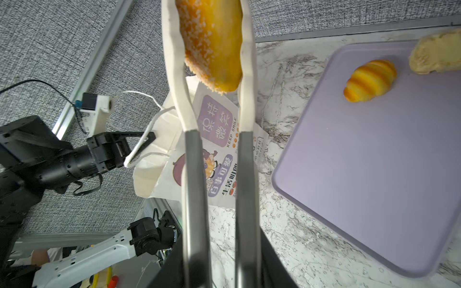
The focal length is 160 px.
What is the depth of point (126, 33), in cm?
57.6
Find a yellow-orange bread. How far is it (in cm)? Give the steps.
Pixel: (370, 81)
Opposite edges: (363, 65), (375, 96)
Size in the image = √((375 - 363)² + (96 - 65)²) = 33 px
Real size ≈ 6.4 cm
Distance = focal length × real size / size in the image = 160 × 6.4 / 33 = 31.0 cm
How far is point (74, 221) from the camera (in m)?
0.66
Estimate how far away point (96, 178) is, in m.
0.66
